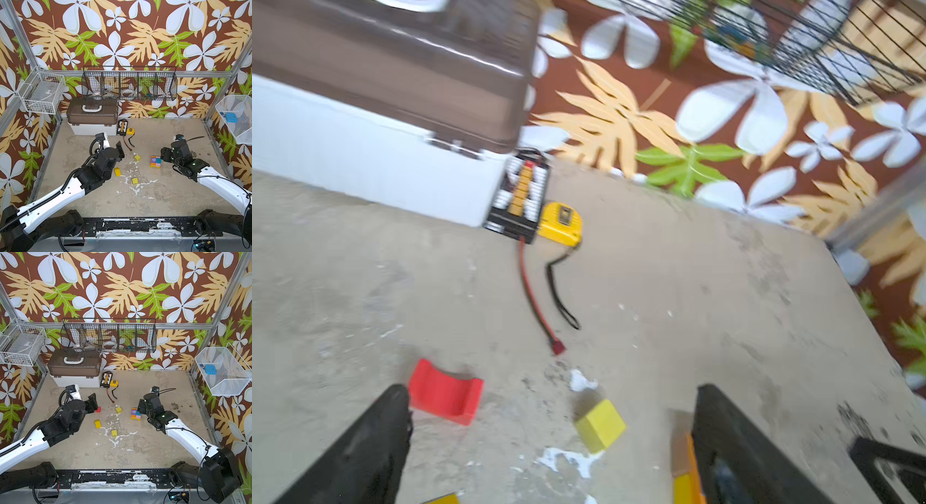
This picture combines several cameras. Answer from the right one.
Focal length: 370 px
The left/right gap between the gripper fingers and the red arch at [444, 392] measures 0.092 m left.
Moving straight along its axis, the tool tip reaches the level of the red arch at [444, 392] after 0.159 m.
